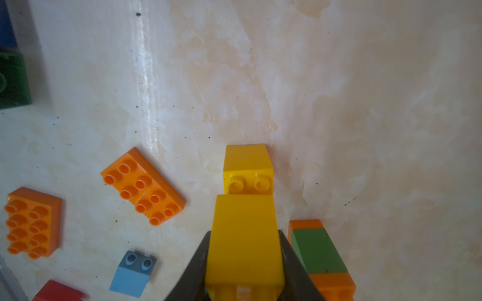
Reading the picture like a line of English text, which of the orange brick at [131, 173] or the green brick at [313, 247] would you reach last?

the green brick

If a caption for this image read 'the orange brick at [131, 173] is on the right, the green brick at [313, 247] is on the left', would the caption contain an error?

yes

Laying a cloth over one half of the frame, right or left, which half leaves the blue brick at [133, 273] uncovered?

right

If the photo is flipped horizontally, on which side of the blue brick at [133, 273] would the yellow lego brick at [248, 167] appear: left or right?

left

